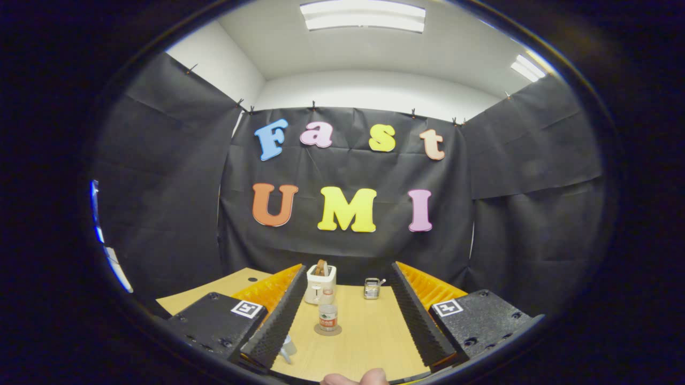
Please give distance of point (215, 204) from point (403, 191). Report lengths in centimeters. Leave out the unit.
131.7
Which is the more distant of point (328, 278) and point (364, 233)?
point (364, 233)
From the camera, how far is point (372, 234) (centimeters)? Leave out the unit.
99.6
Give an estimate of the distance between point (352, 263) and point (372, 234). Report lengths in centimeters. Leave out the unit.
22.5
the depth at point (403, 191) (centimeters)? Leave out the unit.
106.4
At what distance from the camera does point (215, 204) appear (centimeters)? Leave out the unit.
102.3
